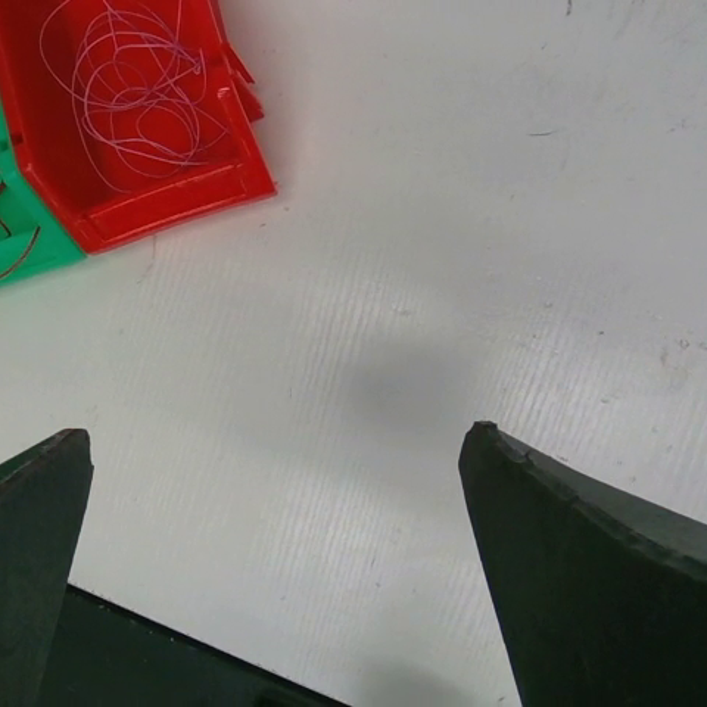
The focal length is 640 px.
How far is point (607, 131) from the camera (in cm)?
33.2
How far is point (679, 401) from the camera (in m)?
0.329
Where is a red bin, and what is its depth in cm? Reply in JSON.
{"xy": [130, 114], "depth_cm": 38.6}
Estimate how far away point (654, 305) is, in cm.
33.0
